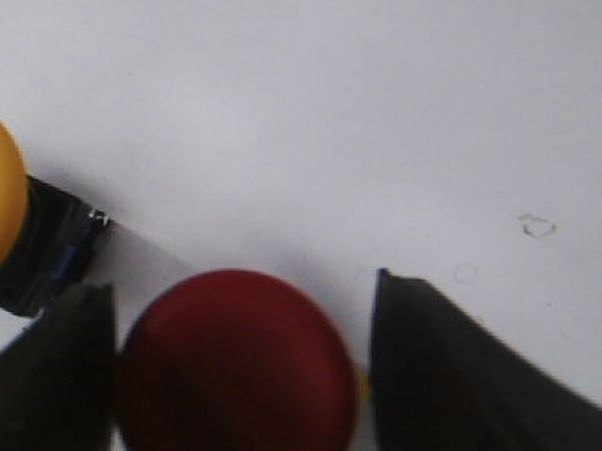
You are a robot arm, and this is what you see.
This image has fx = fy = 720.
How much further from the lens than the spot at x=533, y=433 is the spot at x=136, y=286? Tell me briefly.
11.4 centimeters, approximately.
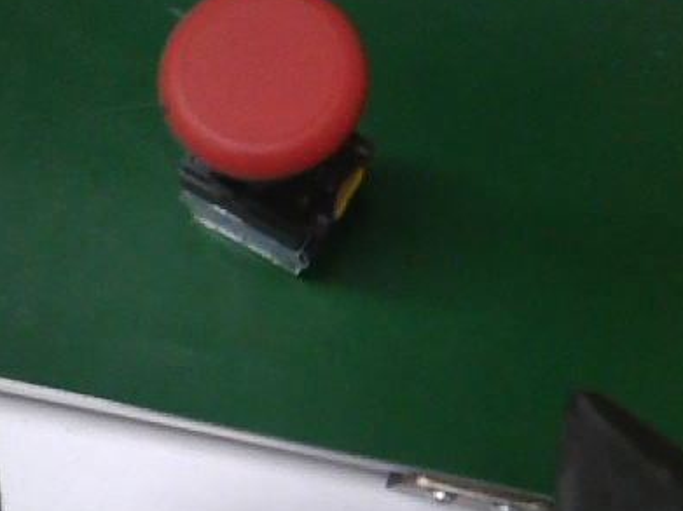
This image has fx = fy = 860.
How much further from the lens than the spot at x=184, y=344 is the spot at x=682, y=7? Tell me briefly.
3.4 centimeters, approximately.
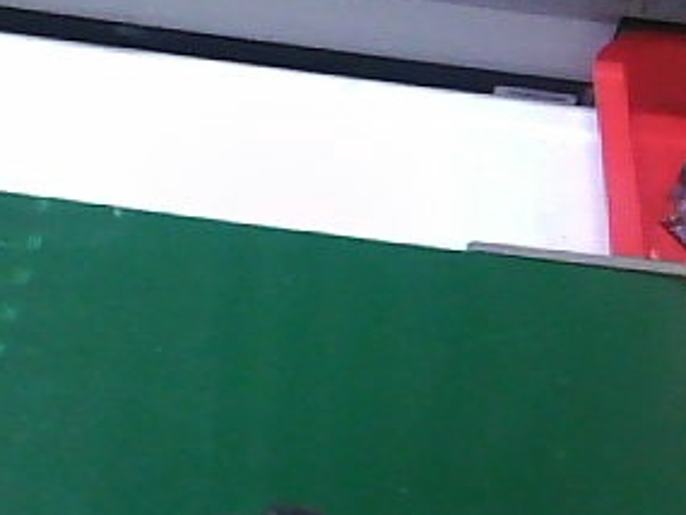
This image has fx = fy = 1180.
How much further from the lens than the spot at x=155, y=369 is the spot at x=651, y=256? Tell me briefly.
15.1 centimeters, approximately.
